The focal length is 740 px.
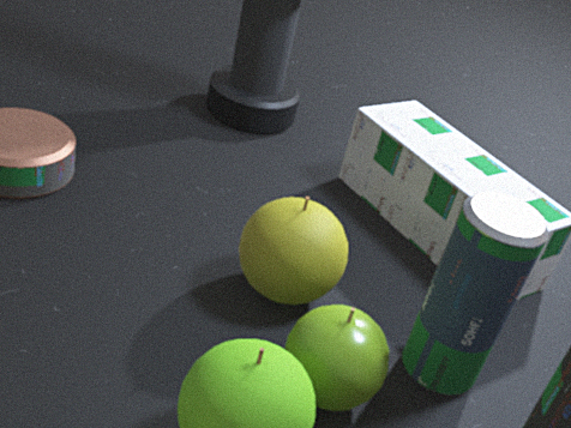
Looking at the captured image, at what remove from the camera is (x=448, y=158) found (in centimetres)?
61.0

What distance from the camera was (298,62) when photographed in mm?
898

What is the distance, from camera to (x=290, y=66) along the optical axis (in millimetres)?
885

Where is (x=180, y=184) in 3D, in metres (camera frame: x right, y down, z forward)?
(-0.088, -0.025, 0.631)

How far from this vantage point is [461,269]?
436mm

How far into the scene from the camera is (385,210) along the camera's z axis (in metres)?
0.649

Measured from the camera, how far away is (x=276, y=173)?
0.678 metres

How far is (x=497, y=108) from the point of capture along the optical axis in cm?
91.6

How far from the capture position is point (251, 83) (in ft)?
2.348

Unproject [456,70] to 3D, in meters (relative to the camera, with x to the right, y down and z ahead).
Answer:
(0.231, -0.195, 0.996)

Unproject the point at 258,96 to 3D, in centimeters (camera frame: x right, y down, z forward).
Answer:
(-2.6, -11.3, 71.9)

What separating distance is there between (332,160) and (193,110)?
147 mm

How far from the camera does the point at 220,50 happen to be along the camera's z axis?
878mm

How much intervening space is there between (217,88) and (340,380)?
381mm
